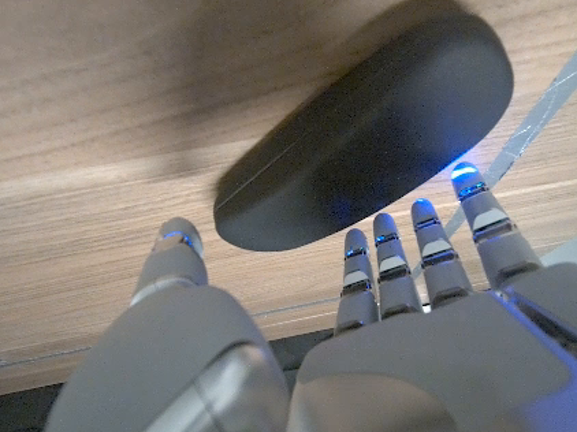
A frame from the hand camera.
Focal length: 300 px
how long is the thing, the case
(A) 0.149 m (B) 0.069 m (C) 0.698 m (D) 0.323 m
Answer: (A)
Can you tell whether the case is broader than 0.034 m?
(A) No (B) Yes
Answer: (B)
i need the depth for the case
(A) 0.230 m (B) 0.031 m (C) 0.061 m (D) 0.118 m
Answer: (D)
